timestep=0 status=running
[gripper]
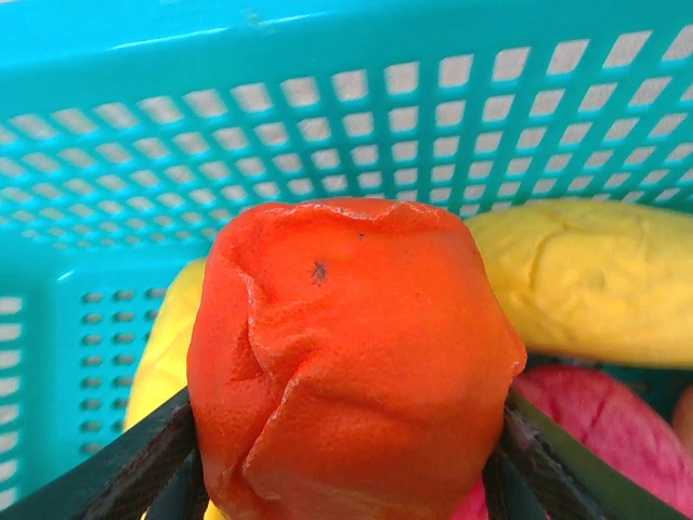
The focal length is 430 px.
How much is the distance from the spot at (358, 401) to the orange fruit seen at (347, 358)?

0.7 cm

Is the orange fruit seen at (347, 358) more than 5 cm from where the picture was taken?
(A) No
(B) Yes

(B) Yes

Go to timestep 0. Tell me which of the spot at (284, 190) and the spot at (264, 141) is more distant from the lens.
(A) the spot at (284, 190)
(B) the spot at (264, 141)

(A) the spot at (284, 190)

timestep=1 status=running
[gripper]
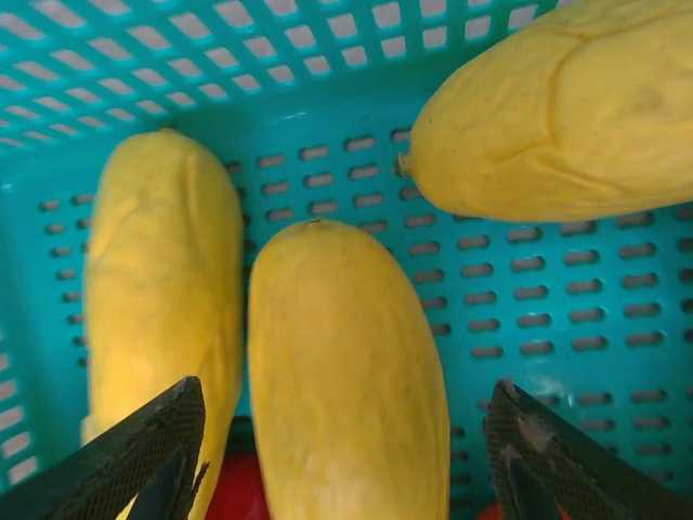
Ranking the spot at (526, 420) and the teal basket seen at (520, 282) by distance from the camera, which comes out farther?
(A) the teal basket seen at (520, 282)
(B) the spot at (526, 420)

(A) the teal basket seen at (520, 282)

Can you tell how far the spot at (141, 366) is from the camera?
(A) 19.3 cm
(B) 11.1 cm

(B) 11.1 cm

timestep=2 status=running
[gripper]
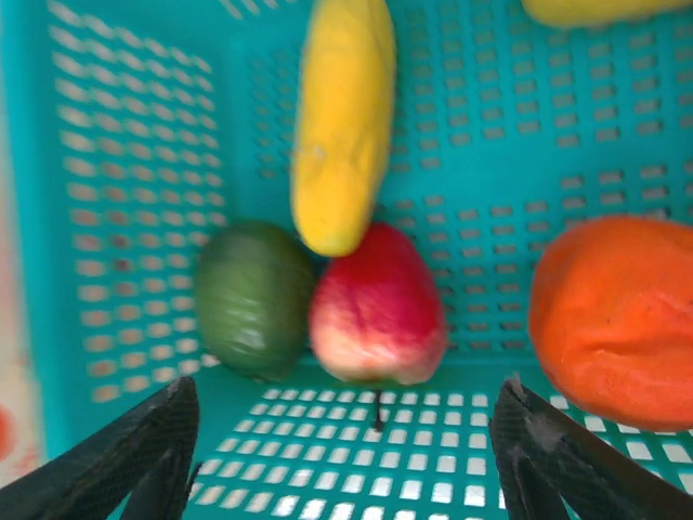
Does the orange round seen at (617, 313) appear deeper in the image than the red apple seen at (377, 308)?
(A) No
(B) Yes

(A) No

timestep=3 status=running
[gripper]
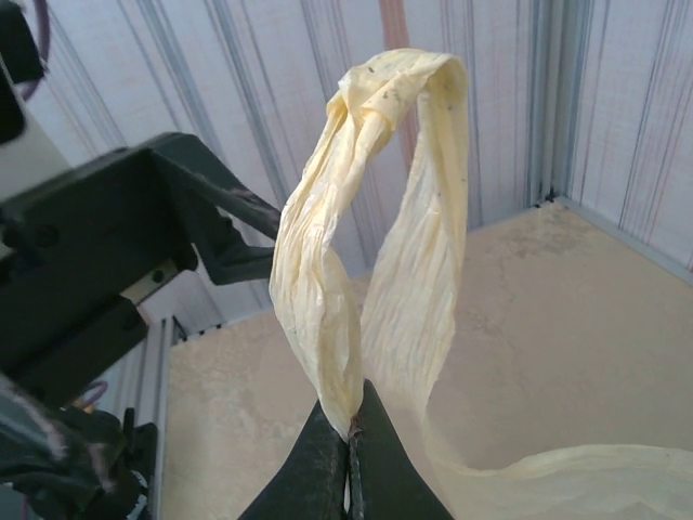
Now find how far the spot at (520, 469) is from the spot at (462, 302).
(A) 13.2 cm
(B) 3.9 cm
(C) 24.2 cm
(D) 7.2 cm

(C) 24.2 cm

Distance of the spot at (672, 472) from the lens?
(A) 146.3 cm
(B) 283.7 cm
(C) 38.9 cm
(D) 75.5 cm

(C) 38.9 cm

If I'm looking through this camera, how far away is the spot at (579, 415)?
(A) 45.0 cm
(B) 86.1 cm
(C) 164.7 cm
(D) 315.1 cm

(A) 45.0 cm

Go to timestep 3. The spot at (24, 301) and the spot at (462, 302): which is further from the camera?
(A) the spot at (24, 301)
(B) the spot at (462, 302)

(B) the spot at (462, 302)

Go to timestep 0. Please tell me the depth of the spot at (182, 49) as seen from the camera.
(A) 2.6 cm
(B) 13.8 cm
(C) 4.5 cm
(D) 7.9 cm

(D) 7.9 cm

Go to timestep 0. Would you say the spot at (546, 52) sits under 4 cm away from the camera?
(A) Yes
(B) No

(B) No

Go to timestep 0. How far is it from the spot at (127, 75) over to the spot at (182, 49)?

1.4 cm

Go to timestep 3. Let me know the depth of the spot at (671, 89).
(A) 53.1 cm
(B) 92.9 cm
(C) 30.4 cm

(A) 53.1 cm

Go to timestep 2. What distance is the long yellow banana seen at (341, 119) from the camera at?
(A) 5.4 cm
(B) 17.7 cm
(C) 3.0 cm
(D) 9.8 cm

(B) 17.7 cm

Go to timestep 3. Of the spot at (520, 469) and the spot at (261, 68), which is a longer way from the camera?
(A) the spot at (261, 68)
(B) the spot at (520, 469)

(A) the spot at (261, 68)

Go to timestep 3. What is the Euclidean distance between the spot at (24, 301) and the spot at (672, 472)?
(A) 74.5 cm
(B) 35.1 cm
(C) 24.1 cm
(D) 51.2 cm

(D) 51.2 cm

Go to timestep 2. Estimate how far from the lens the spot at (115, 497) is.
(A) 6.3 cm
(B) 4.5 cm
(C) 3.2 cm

(A) 6.3 cm

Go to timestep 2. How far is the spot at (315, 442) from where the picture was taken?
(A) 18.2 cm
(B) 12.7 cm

(A) 18.2 cm

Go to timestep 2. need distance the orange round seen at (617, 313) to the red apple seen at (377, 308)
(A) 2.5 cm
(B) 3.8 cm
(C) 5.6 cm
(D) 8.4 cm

(D) 8.4 cm

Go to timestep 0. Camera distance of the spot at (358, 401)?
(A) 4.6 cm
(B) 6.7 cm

(B) 6.7 cm

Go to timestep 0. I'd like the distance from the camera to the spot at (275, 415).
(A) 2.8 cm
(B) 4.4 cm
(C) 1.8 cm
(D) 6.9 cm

(D) 6.9 cm

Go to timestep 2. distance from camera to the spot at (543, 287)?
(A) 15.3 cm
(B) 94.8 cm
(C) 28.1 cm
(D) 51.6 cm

(A) 15.3 cm

